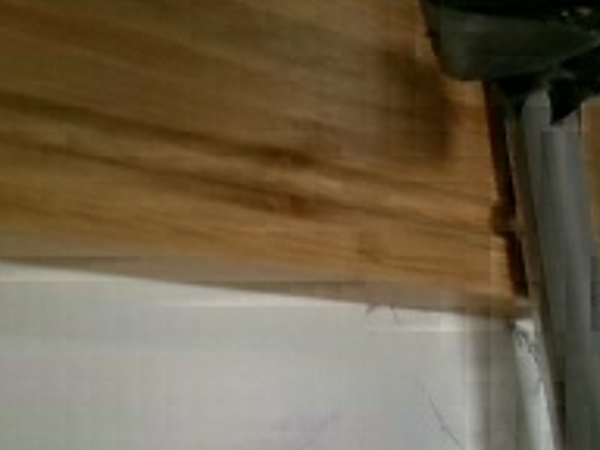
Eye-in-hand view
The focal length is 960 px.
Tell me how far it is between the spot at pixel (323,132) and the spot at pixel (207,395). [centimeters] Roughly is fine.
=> 6 cm.
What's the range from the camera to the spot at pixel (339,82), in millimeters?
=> 208 mm.
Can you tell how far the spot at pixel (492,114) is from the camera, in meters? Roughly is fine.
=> 0.23 m.
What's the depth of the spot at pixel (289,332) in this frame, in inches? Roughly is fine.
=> 8 in.
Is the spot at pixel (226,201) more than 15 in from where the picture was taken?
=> No.
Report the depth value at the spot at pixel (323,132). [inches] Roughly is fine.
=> 8 in.
